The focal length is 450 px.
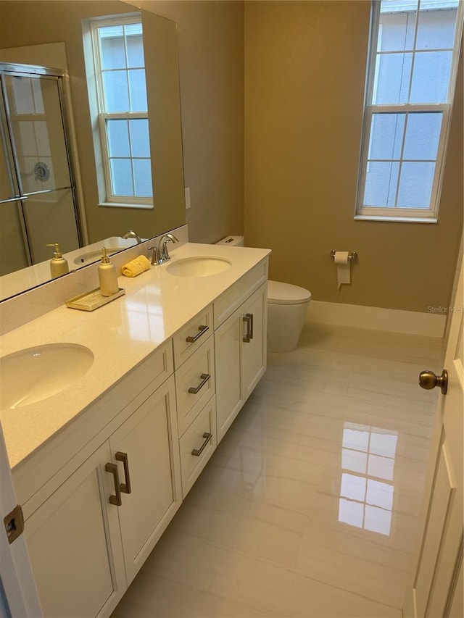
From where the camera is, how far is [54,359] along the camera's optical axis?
1454 mm

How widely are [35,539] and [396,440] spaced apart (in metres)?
1.87

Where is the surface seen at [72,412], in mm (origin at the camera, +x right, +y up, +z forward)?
(-379, -246, 1076)

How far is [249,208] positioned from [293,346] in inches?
47.7

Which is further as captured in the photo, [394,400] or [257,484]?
[394,400]

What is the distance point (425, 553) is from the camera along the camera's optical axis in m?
1.19

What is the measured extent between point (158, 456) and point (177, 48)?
2.05 meters

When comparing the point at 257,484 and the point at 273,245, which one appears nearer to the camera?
the point at 257,484

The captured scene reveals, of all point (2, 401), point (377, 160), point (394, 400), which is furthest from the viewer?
point (377, 160)

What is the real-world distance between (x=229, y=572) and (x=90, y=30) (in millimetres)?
2139

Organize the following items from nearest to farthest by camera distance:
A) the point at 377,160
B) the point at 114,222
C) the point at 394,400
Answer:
1. the point at 114,222
2. the point at 394,400
3. the point at 377,160

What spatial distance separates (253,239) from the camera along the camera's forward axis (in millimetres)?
3793

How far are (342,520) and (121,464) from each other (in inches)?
41.4

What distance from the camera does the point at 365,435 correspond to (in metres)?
2.39

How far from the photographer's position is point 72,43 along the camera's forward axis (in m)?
1.69

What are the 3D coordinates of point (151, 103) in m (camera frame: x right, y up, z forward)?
(-0.40, 1.03, 2.27)

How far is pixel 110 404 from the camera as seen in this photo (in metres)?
1.22

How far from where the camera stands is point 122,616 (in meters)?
1.51

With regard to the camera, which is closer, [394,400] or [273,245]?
[394,400]

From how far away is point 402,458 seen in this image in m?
2.22

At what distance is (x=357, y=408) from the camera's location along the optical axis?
2.62m

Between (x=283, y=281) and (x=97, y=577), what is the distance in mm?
2848

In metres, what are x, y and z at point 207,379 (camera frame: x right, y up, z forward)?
(-0.10, -0.29, 1.87)
